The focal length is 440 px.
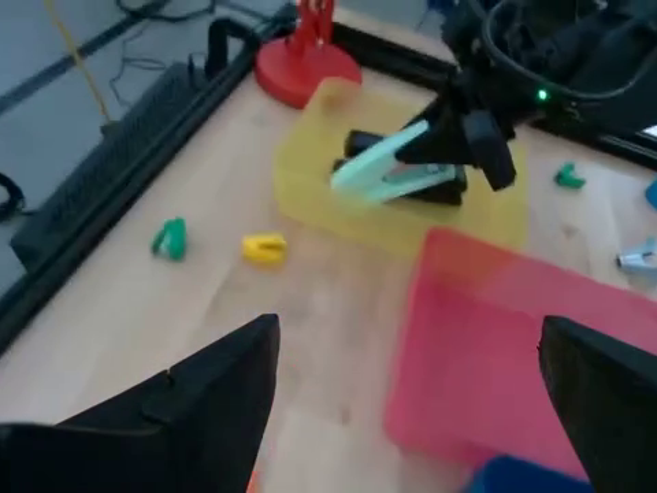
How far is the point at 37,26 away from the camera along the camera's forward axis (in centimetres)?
205.0

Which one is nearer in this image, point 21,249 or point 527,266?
point 527,266

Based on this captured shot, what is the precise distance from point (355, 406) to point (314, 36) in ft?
1.534

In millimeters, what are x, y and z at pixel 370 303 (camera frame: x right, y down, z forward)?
(40, 54, 416)

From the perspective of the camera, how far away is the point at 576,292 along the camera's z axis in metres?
0.404

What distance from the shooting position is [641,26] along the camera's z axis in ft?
0.821

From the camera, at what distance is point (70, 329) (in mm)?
353

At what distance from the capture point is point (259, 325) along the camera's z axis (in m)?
0.100

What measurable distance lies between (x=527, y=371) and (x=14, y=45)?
91.96 inches

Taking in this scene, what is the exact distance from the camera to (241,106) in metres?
0.568

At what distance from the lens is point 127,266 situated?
1.301ft

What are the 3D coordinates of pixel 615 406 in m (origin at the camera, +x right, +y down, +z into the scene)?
(0.051, 0.028, 0.074)

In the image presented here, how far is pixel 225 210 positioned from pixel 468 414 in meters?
0.298

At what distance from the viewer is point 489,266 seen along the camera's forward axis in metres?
0.412

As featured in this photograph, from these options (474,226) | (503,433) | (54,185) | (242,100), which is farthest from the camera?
(54,185)

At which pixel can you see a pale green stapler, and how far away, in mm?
[382, 162], 404 mm

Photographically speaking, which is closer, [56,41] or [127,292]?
[127,292]

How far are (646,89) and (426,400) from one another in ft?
0.906
